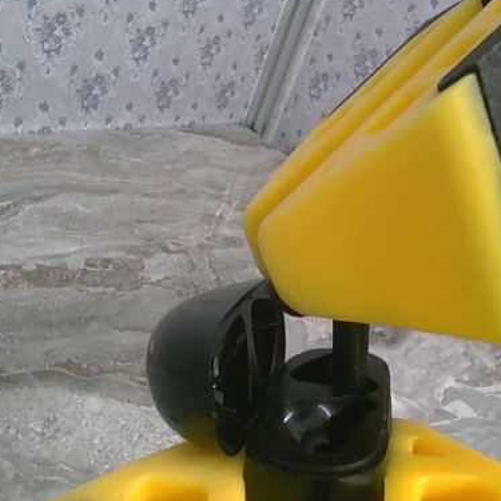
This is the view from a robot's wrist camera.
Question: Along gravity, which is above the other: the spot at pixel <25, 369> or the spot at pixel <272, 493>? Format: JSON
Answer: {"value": "spot at pixel <272, 493>"}

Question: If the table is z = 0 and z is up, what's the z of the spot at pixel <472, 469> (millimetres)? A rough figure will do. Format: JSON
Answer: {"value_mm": 244}

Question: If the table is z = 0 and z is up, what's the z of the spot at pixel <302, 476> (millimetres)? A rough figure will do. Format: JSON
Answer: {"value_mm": 240}

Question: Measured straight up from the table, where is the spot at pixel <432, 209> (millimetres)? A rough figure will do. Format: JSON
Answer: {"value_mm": 267}

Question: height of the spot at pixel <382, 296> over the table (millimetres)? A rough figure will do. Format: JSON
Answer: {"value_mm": 253}

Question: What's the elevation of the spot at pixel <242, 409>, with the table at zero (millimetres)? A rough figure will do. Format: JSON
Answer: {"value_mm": 236}

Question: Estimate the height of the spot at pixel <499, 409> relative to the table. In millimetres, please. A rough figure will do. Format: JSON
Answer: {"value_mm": 0}

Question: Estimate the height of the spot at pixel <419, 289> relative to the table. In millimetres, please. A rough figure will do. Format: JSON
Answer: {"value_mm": 256}

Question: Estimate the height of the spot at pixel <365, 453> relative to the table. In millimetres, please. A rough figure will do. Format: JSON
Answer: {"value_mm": 243}

